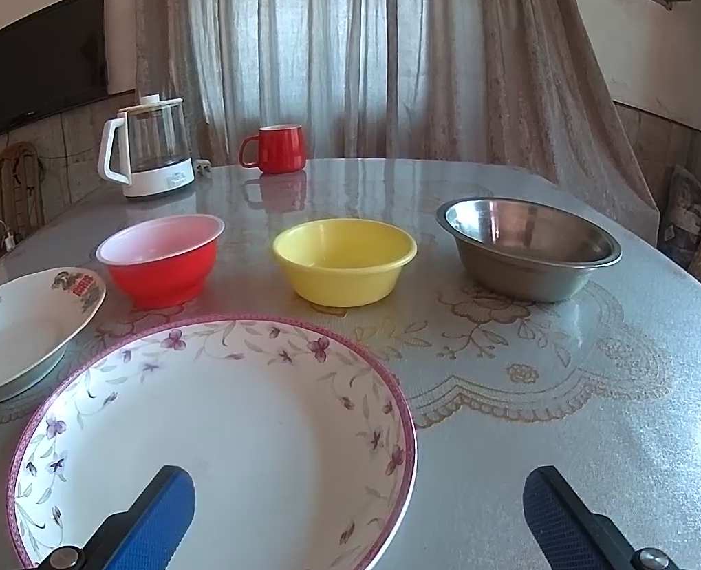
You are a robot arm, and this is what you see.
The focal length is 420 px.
- Check whether the distance from the camera to the red bowl seen at 162,265 is below 7 inches. Answer yes or no.
= No
- Which is more close to camera, the large purple-flowered plate seen at 231,451 or the white kettle seen at 148,155?
= large purple-flowered plate
- Would the red mug seen at 279,148 be more than 40 inches from the camera in this shot? Answer yes or no.
= No
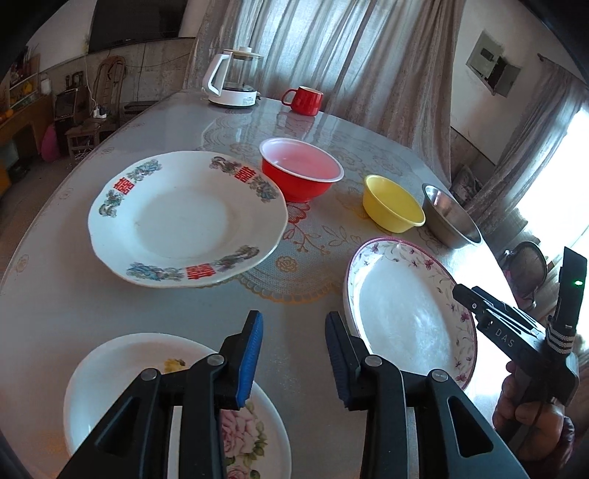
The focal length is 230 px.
- Check whether the distance from the camera to the spot at 415,408 is below 4 inches. Answer yes or no.
= Yes
- Which is more close to camera, the spot at 445,135 or the purple-flowered plate seen at 405,310?
= purple-flowered plate seen at 405,310
- Would the spot at 431,214 be more than 6 inches from the camera in this shot? Answer yes or no.
= Yes
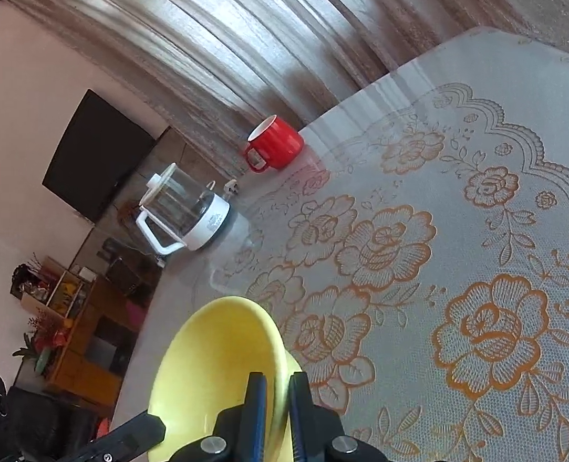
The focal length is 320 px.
- Check whether the distance from the camera to the plate seen at 220,380 is below 4.5 inches. Answer yes or no.
= No
- Would the spot at 44,453 be more than 200 inches from the camera in this shot? Answer yes or no.
= No
